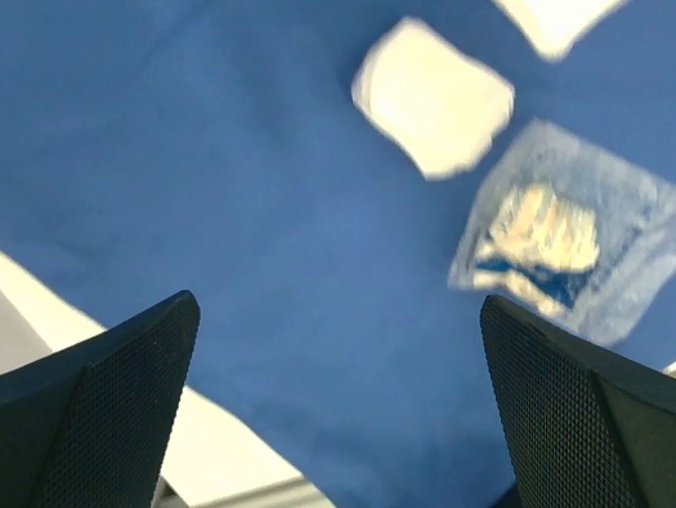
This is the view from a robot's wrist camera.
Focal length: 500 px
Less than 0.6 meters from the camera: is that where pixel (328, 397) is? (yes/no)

Yes.

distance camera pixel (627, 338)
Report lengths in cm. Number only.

32.7

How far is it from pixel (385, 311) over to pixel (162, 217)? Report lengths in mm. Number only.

150

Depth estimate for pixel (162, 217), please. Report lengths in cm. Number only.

30.1

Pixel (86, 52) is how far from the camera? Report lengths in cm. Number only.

25.8

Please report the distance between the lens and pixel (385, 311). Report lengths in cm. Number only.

32.6

